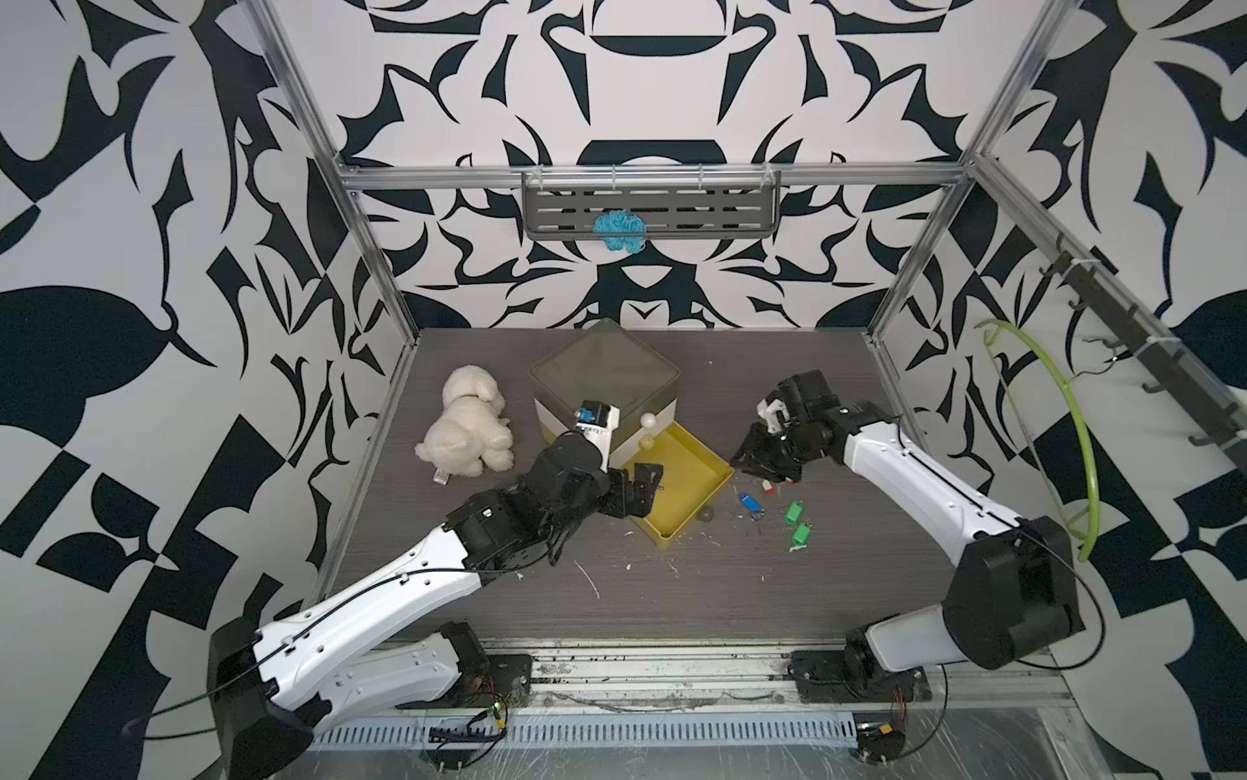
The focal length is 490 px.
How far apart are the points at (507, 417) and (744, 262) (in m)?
0.638
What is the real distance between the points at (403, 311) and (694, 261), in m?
0.703
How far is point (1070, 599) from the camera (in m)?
0.446
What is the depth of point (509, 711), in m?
0.713
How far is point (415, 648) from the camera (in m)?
0.604
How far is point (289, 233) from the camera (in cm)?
83.6
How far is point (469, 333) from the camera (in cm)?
125.2
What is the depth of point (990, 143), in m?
0.890
